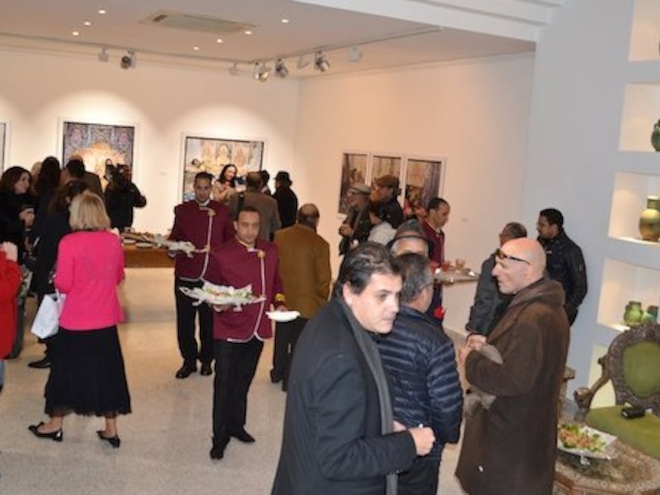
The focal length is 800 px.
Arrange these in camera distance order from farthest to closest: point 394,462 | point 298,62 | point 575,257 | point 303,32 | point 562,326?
1. point 298,62
2. point 303,32
3. point 575,257
4. point 562,326
5. point 394,462

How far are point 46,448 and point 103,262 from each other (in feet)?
4.77

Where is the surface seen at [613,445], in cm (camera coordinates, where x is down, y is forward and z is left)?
(115, 470, -165)

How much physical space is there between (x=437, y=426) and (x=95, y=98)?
37.3 feet

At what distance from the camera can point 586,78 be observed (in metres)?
7.38

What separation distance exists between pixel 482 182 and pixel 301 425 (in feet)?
24.9

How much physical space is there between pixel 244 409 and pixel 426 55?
19.3 feet

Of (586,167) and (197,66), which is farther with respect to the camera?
(197,66)

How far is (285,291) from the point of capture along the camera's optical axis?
6.79 meters

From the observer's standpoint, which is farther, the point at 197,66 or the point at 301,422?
the point at 197,66

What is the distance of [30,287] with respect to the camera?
327 inches

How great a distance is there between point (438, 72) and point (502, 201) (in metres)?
2.22

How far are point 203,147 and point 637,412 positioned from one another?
1010 cm

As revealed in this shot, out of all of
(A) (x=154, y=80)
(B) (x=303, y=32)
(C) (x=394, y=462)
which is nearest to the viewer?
(C) (x=394, y=462)

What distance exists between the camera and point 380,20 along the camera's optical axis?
7.75 meters

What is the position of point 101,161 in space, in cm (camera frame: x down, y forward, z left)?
(-146, 1346, 390)

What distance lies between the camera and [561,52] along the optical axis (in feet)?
25.1

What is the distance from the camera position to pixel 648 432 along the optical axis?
5331 mm

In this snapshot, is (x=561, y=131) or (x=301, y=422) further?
(x=561, y=131)

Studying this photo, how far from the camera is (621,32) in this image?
23.0 feet

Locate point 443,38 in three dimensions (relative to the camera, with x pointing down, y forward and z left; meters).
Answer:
(-2.22, 8.51, -1.20)

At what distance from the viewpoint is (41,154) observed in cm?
1301

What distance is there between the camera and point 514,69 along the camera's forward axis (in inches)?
367
